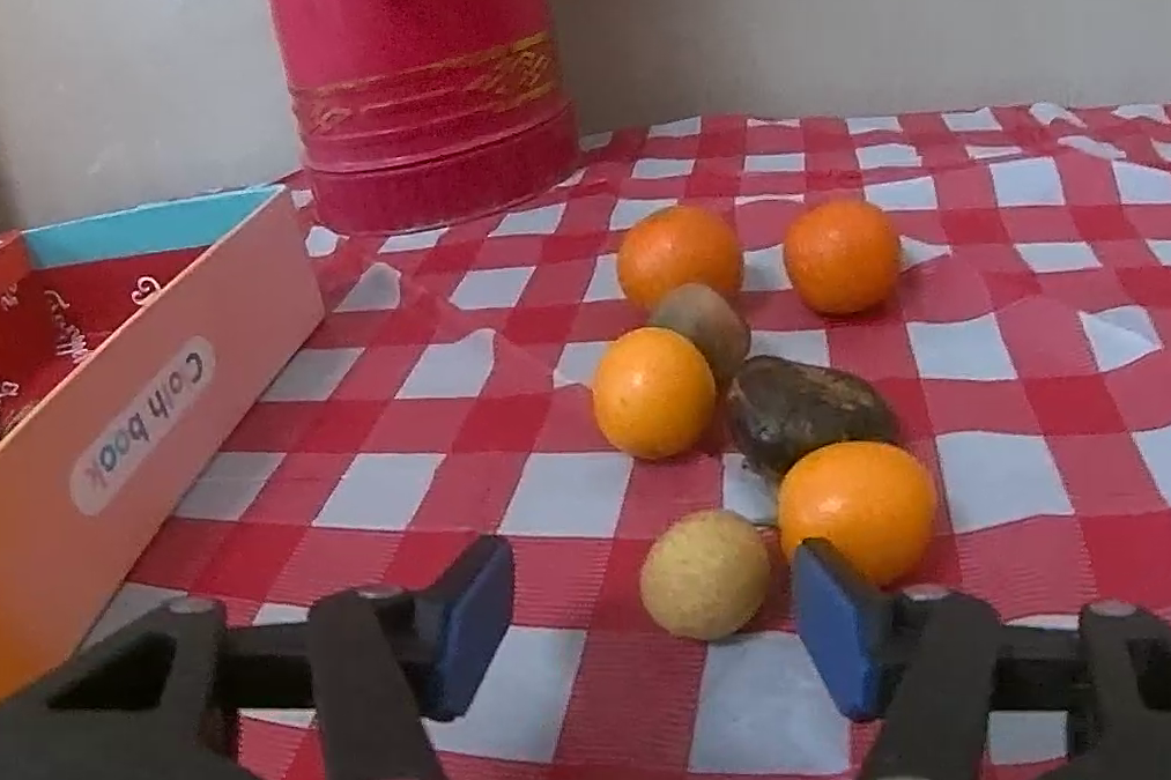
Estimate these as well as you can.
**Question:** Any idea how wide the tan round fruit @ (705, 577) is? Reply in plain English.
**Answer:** Best guess: 0.027 meters.

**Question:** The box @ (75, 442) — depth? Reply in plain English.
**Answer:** It's 0.187 meters away.

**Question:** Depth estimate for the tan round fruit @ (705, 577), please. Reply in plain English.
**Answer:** I'd estimate 0.160 meters.

